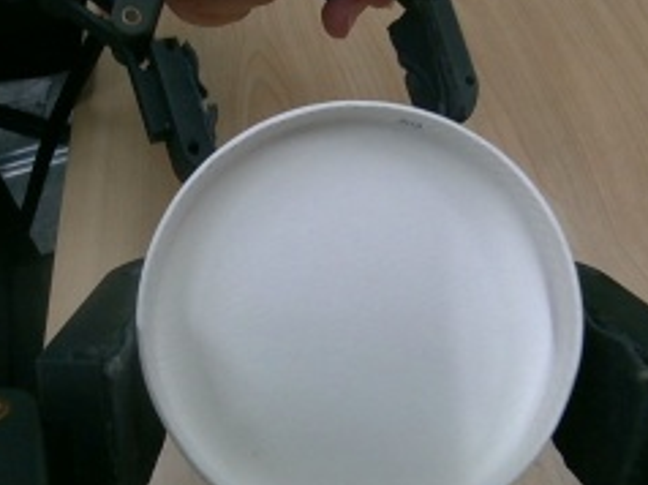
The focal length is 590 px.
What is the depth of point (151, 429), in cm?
8.2
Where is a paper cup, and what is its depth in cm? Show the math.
Location: (360, 311)
Edge pixels: (140, 321), (581, 321)
Apparent span = 581 - 140 = 441 px
Physical span ~ 5.7 cm
Depth = focal length * physical span / apparent span = 590 * 5.7 / 441 = 7.6 cm
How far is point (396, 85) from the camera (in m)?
0.33
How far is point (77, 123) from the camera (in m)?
0.38
